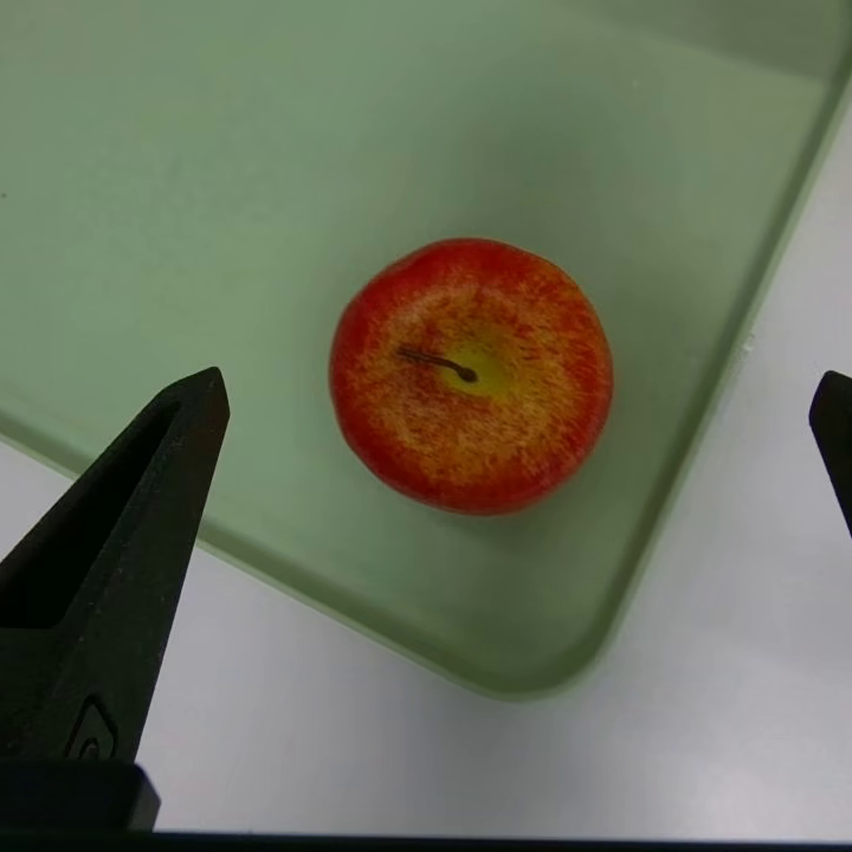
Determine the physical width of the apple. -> 7.3 centimeters
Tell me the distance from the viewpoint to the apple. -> 19.9 centimeters
